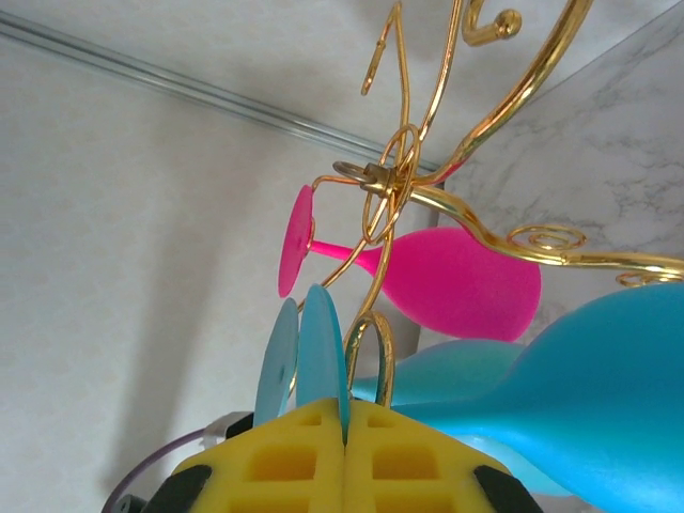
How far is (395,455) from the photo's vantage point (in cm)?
7.2

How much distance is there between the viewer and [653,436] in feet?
0.344

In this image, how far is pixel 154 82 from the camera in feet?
2.560

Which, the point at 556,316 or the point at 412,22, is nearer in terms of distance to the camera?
the point at 556,316

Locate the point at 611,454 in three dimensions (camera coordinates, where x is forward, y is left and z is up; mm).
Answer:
(109, -71, -51)

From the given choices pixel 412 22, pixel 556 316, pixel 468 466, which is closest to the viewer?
pixel 468 466

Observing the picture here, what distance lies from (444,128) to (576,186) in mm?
323

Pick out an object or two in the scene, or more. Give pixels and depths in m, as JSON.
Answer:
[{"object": "thin foot disc", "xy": [323, 348], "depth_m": 0.110}]

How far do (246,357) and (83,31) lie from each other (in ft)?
2.090

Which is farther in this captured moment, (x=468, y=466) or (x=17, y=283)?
(x=17, y=283)

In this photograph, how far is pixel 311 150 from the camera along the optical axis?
88.6 centimetres

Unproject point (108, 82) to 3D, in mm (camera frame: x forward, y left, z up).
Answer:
(774, 433, 329)

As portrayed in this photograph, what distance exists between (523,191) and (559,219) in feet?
0.328

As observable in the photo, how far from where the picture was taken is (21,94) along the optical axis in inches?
28.64

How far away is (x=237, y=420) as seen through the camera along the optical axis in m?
0.333

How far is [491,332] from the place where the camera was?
301mm

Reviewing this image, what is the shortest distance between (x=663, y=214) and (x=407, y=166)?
0.353m

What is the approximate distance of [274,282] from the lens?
2.703 ft
